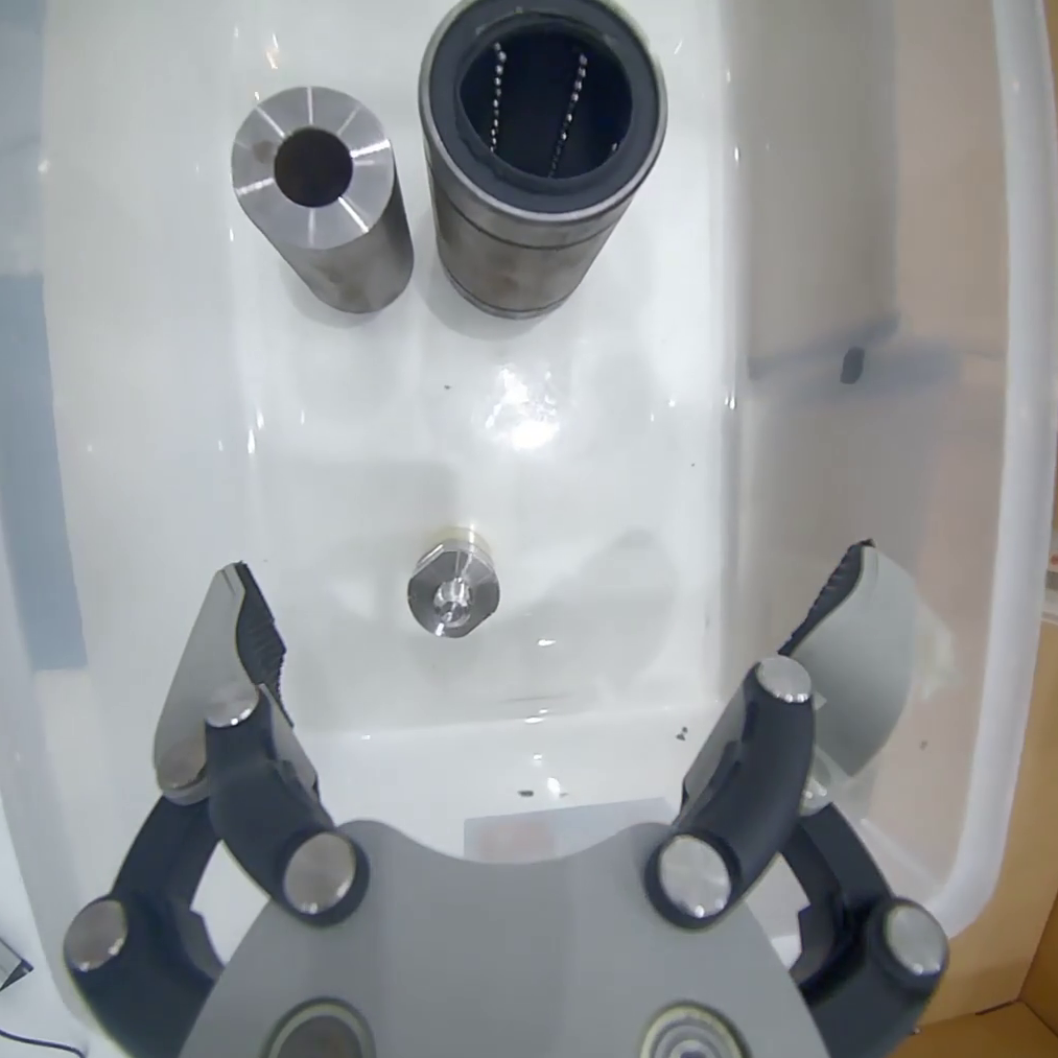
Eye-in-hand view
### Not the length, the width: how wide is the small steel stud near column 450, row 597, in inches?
1.0 in

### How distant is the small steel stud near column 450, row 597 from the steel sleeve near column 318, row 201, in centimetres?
10.6 cm

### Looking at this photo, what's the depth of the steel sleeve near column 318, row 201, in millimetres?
121 mm

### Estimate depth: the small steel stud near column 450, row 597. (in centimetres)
13.3 cm

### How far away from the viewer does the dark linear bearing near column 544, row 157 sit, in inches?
5.1 in

